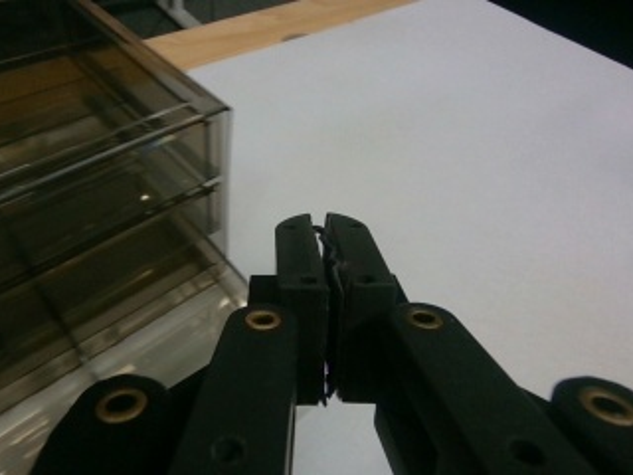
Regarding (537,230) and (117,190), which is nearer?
(117,190)

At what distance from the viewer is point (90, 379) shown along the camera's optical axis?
0.600 ft

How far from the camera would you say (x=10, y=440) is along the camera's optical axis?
0.162 m

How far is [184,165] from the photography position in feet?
0.528

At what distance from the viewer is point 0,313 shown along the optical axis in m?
0.140

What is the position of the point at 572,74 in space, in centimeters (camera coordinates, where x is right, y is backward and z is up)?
(25.6, -45.5, 16.4)

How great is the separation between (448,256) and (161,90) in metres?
0.188

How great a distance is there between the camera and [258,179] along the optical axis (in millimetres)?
283

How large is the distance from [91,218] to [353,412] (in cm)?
14.0

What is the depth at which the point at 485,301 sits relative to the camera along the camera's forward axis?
253 mm

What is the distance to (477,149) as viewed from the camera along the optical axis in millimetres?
346

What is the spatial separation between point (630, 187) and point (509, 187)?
0.102 m

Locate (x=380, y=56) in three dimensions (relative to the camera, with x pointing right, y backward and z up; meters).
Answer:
(0.061, -0.418, 0.174)

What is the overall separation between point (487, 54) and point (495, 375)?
46.6 centimetres

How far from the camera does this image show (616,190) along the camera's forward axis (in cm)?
34.1

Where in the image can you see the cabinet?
(36, 169)

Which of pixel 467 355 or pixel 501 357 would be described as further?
pixel 501 357

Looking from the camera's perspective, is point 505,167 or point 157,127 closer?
point 157,127
